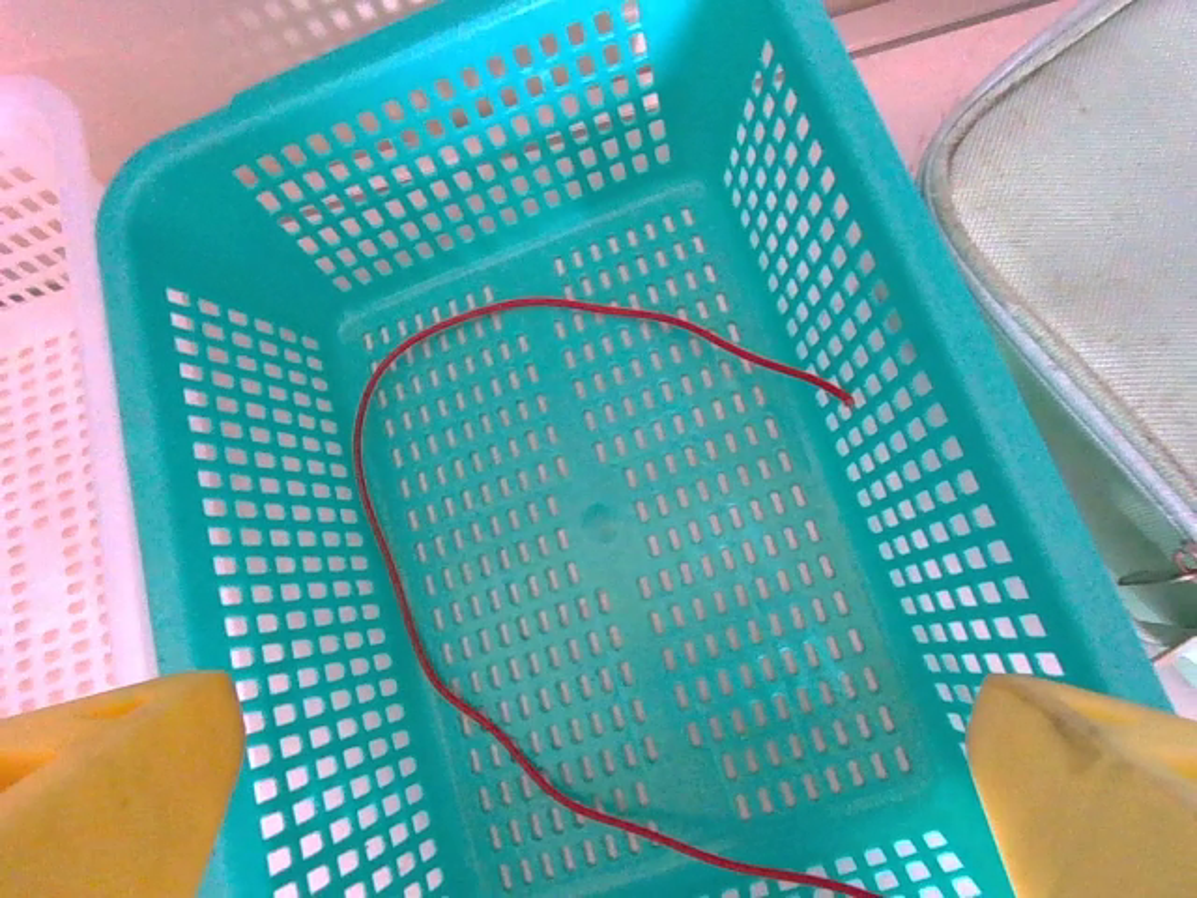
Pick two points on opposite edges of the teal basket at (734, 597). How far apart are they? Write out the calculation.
Physical size: about 27.8 cm
Edge pixels: (129, 449), (1044, 449)
Size in the image = 1044 - 129 = 915 px
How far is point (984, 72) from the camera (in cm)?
32.9
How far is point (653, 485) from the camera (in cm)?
31.3
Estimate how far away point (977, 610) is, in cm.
22.5
